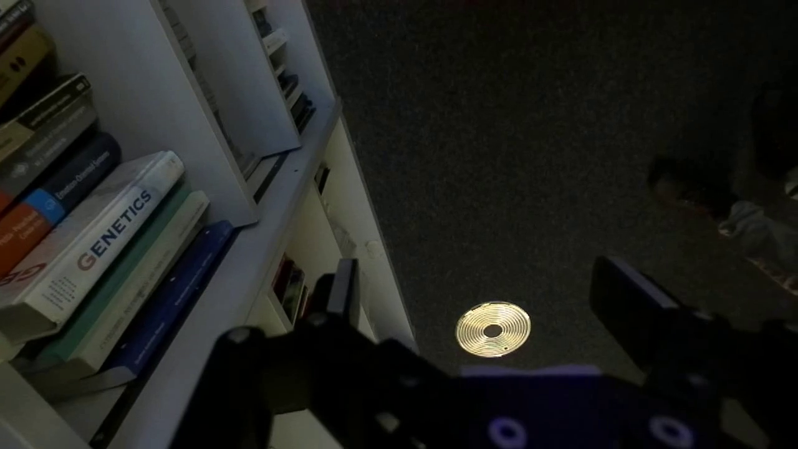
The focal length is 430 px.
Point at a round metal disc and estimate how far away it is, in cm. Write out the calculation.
Location: (494, 313)
Opposite edges: (456, 329), (530, 329)
Size in the image = 530 - 456 = 74 px
Actual size ≈ 31.6 cm
Depth = focal length * actual size / size in the image = 430 * 31.6 / 74 = 183.6 cm
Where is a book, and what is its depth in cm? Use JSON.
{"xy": [51, 201], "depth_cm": 45.9}
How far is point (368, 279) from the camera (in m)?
1.578
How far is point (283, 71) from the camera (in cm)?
119.4
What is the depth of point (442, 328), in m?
1.818
